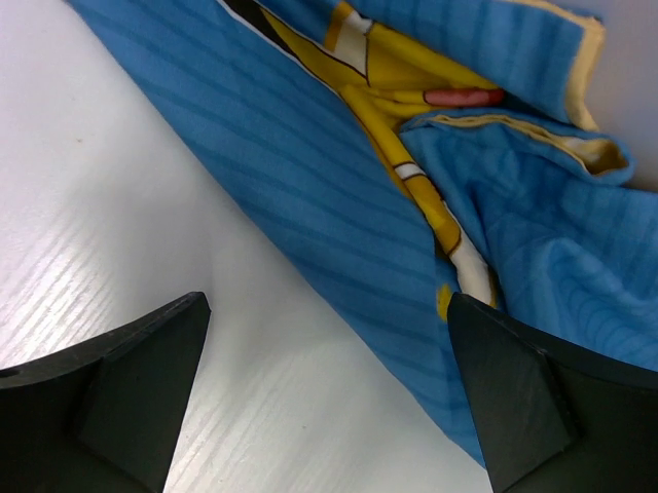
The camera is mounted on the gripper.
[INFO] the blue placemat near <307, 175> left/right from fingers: 0.7 cm to the left.
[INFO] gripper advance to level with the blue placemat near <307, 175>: 3.4 cm.
